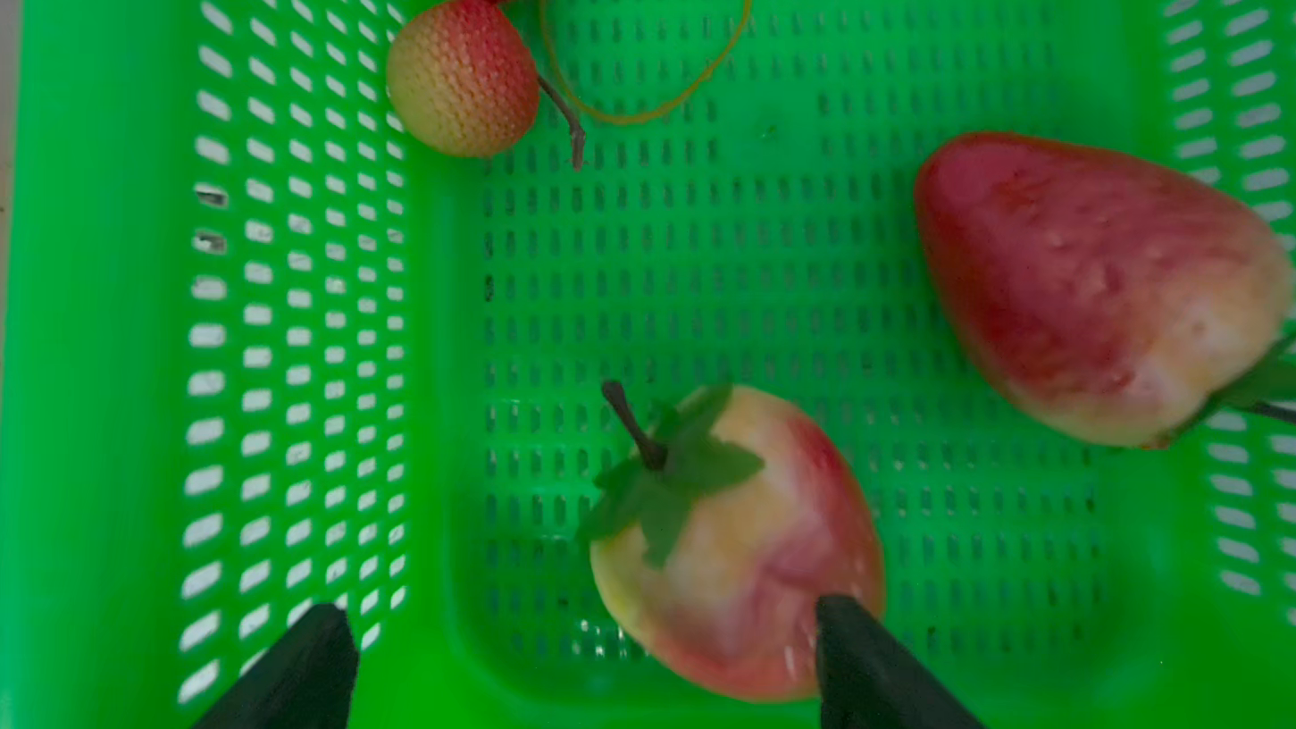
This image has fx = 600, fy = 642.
Suppose someone at the camera is told the little round bumpy fruit at column 460, row 79 is rightward of the bigger red strawberry at column 1091, row 287. Were they told the truth? Return JSON.
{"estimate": "no"}
Does nudging the little round bumpy fruit at column 460, row 79 on its left side, as the camera sees it, move it closer or farther, relative to the small pale strawberry at column 739, row 557? Return JSON.
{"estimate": "closer"}
